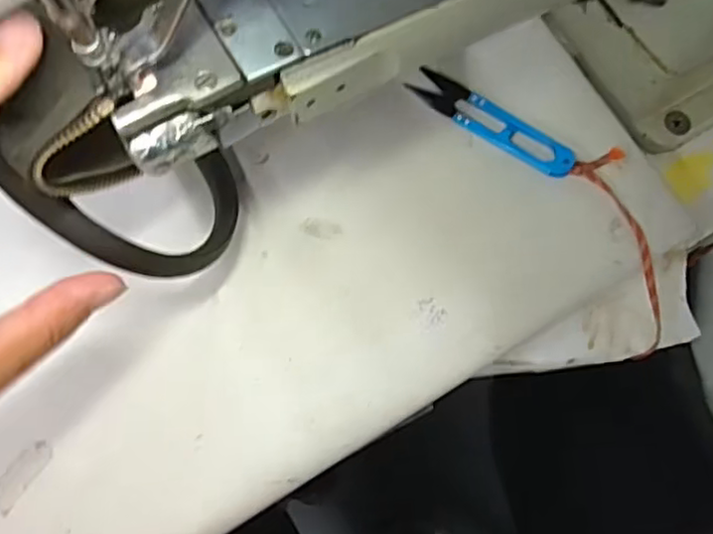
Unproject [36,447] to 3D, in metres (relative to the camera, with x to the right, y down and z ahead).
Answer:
(-0.145, 0.081, 0.322)

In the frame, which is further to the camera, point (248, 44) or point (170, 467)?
point (170, 467)

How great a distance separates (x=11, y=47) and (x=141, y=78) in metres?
0.036

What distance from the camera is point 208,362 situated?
32.9cm

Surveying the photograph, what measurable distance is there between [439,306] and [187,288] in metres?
0.127

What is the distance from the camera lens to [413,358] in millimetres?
327

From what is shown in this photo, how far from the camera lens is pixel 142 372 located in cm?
33.0

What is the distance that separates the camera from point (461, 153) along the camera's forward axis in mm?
350

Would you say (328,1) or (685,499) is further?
(685,499)

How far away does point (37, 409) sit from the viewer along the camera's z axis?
32.6 centimetres

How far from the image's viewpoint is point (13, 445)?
1.056 feet

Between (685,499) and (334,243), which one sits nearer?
(334,243)

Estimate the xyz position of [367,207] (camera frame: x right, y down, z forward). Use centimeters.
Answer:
(0.7, -3.2, 34.9)

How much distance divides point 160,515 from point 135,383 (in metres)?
0.061

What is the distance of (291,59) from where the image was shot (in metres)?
0.220

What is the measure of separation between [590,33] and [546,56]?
0.027 m

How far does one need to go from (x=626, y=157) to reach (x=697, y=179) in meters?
0.059

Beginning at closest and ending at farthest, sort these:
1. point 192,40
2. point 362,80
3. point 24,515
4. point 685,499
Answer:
1. point 192,40
2. point 362,80
3. point 24,515
4. point 685,499

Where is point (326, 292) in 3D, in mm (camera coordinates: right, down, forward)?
(-15, 12, 337)

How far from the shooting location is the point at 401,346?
1.079 feet

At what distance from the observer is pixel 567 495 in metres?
0.499

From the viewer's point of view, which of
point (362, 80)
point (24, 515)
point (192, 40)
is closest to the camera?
point (192, 40)

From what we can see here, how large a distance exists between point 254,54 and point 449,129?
16.0cm
